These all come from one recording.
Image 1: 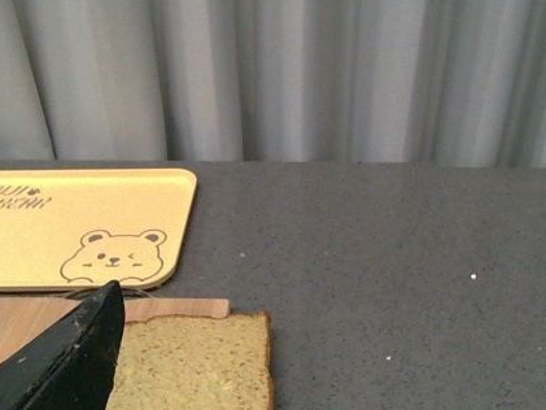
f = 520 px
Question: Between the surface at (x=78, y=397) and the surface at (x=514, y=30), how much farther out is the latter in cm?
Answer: 54.4 cm

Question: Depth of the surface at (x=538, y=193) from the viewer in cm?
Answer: 65.8 cm

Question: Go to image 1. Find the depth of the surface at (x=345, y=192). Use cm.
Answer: 67.0 cm

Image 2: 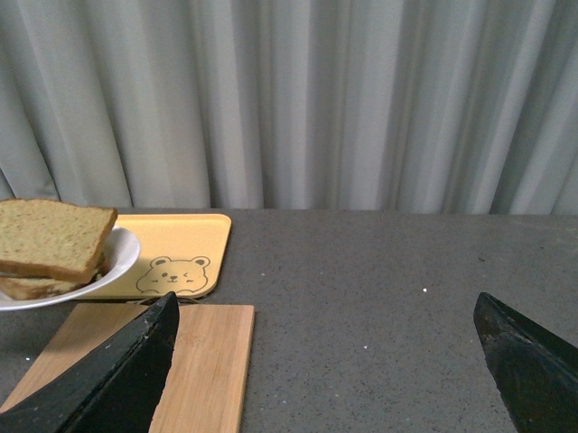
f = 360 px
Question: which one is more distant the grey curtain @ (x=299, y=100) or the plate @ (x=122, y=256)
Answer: the grey curtain

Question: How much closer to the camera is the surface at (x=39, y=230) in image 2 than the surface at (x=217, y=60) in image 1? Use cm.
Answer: 24.6 cm

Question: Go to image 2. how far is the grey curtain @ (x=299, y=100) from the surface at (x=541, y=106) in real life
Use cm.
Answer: 43.4 cm

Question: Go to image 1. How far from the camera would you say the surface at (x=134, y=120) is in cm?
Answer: 71.5 cm

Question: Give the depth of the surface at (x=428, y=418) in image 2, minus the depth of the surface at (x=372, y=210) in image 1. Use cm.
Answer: -27.7 cm

